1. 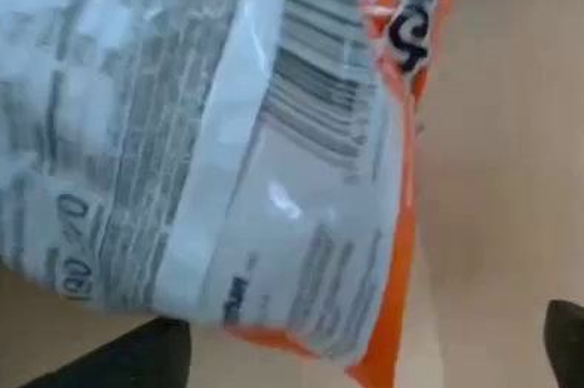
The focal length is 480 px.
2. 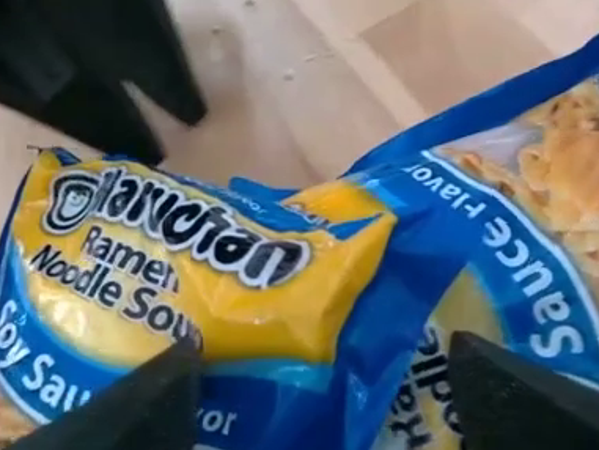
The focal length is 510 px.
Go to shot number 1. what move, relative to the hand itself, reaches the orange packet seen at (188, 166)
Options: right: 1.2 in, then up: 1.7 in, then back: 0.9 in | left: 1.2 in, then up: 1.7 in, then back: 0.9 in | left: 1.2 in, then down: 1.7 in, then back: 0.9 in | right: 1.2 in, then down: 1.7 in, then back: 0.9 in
left: 1.2 in, then up: 1.7 in, then back: 0.9 in

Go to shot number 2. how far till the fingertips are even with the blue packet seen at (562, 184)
0.7 in

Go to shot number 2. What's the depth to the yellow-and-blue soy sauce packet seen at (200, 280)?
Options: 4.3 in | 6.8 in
4.3 in

